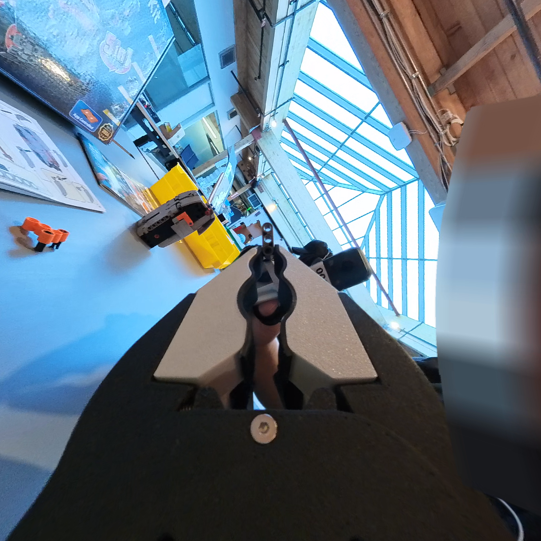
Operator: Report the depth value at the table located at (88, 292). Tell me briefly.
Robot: Maybe 18.8 cm.
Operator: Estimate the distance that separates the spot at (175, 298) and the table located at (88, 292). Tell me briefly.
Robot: Approximately 15.3 cm.
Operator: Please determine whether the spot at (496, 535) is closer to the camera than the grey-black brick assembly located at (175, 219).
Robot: Yes.
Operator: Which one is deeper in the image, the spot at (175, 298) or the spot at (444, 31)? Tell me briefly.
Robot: Looks like the spot at (444, 31).
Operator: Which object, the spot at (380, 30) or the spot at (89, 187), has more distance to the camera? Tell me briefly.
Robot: I think the spot at (380, 30).
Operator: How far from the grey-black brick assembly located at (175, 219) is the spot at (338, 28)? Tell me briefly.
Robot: Looks like 554.7 cm.
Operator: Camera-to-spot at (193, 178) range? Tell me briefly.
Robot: It's about 415.1 cm away.
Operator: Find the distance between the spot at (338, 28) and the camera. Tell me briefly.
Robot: That's 389.3 cm.
